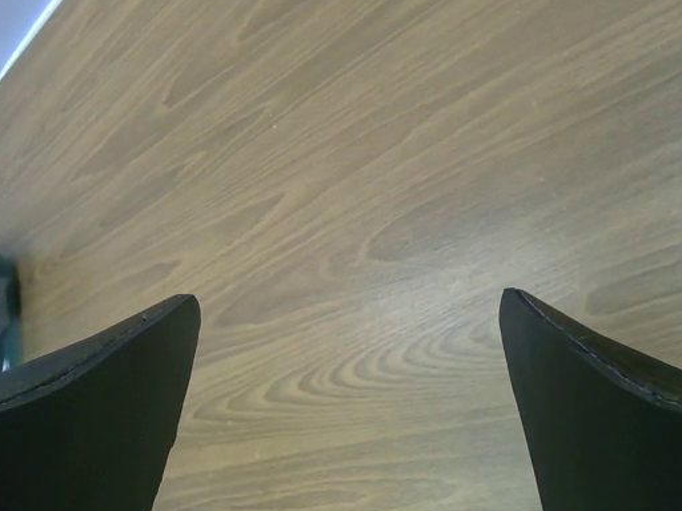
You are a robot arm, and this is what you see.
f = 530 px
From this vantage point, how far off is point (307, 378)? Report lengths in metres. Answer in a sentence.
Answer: Point (307, 378) lies at roughly 0.366m from the camera.
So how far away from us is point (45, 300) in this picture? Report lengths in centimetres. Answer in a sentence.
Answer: The estimated depth of point (45, 300) from the camera is 63.4cm.
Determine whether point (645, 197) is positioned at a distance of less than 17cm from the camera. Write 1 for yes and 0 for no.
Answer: 0
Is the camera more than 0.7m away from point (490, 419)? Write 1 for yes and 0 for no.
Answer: 0
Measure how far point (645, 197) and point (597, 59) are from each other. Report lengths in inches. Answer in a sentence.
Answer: The real-world distance between point (645, 197) and point (597, 59) is approximately 2.9in.
